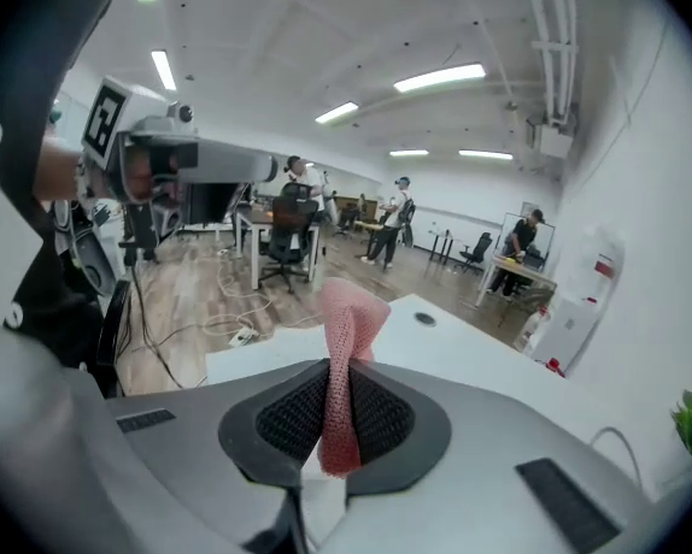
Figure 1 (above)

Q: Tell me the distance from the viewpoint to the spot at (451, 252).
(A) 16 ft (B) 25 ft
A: A
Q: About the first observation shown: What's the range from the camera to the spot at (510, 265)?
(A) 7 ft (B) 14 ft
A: A
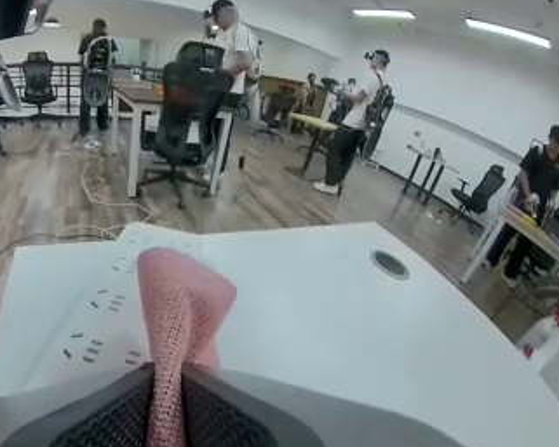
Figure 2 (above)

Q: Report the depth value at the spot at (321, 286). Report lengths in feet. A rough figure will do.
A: 1 ft
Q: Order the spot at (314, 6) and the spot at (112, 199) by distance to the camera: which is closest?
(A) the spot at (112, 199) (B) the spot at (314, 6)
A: A
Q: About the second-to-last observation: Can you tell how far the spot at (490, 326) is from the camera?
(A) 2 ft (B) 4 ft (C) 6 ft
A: C
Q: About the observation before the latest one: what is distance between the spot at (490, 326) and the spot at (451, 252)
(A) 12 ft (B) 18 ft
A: A
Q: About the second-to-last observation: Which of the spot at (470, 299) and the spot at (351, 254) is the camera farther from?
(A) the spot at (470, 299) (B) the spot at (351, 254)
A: B
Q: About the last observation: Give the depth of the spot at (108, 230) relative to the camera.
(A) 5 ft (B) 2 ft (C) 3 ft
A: A
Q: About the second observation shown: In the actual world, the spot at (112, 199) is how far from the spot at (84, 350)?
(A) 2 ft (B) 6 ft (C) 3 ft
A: B
